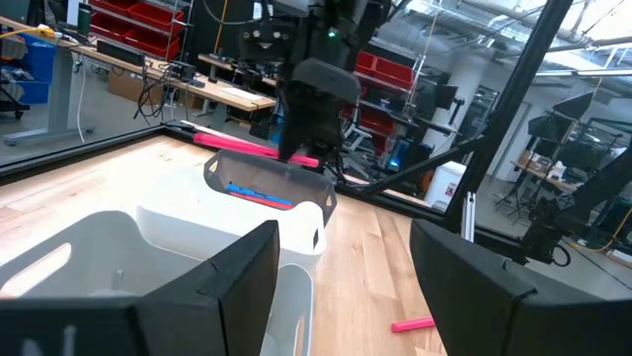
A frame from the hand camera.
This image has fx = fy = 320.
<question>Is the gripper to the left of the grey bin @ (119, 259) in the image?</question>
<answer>nope</answer>
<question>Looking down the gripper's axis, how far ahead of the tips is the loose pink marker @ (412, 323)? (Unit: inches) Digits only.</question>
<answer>8.3</answer>
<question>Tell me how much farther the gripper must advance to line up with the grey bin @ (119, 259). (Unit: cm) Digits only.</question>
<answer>13.7</answer>
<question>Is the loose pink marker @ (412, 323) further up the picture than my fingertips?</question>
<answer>nope</answer>
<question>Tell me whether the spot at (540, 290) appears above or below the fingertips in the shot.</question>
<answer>below</answer>
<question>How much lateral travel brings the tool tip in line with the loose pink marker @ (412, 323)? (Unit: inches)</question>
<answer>4.1 to the right</answer>
